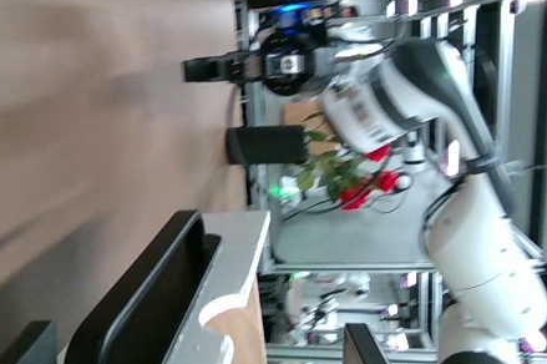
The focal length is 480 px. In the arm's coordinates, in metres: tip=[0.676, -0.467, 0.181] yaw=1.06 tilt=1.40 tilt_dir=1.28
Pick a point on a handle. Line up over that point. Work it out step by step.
Handle: pixel (137, 329)
Going straight down, the gripper lands: left of the picture
Gap right in the picture ≈ 0.048 m
Gap up in the picture ≈ -0.012 m
Picture right, in the arm's axes = (cos(yaw), sin(yaw)) = (cos(1.06), sin(1.06)) = (0.489, 0.872)
Picture up, in the arm's axes = (-sin(yaw), cos(yaw)) = (-0.872, 0.489)
Move = gap right × picture right + gap up × picture up = 0.048 × (0.489, 0.872) + (-0.012) × (-0.872, 0.489) = (0.034, 0.036) m
Target = tip + move = (0.676, -0.467) + (0.034, 0.036) = (0.710, -0.431) m
Distance to move = √(0.034² + 0.036²) = 0.050 m
Lined up before the move (within 0.02 m)? 0.050 ≥ 0.02, so no
